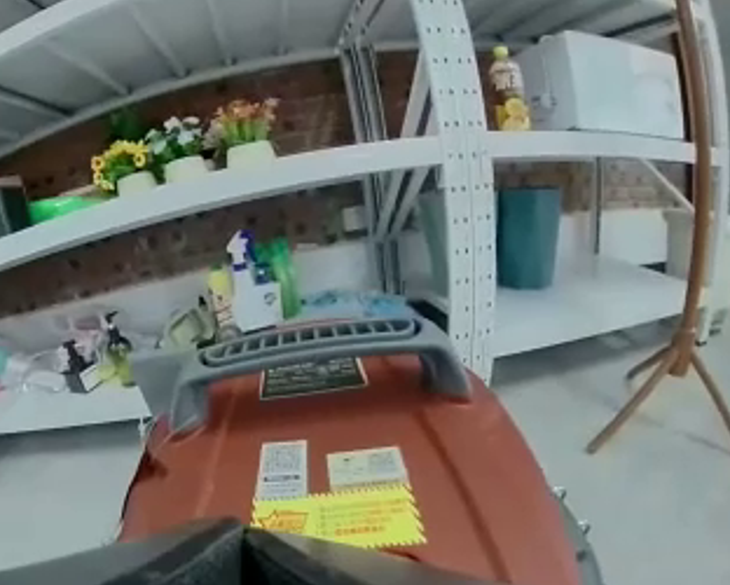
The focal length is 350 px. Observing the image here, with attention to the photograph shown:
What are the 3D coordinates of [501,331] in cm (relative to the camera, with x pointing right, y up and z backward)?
(32.9, -8.5, -87.4)

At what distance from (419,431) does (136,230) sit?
136.1 centimetres

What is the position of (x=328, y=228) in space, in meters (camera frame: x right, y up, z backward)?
(-0.129, 0.240, -1.341)

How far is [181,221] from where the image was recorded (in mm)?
1201

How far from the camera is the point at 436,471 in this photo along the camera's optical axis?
5.50 inches

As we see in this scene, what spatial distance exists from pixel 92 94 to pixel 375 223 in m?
1.05

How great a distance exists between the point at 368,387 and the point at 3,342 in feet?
4.46

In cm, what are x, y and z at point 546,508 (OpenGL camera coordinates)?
(7.6, -7.9, -12.4)

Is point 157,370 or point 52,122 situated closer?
point 157,370

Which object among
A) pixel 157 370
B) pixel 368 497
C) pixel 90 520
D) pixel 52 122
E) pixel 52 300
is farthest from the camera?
pixel 52 300

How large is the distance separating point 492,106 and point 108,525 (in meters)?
1.79

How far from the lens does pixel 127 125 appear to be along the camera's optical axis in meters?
0.84

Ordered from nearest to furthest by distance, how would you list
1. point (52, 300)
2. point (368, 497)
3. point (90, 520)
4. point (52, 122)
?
point (368, 497)
point (90, 520)
point (52, 122)
point (52, 300)

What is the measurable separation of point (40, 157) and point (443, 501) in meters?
1.63

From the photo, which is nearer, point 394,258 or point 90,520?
point 90,520

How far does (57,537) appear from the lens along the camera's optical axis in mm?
443

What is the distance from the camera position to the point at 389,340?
0.16m

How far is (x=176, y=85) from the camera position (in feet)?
3.34

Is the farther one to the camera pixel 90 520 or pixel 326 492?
pixel 90 520

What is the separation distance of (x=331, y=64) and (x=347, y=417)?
1.36 meters

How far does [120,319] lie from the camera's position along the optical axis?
1.16m

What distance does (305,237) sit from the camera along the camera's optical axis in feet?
4.36

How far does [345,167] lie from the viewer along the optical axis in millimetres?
661
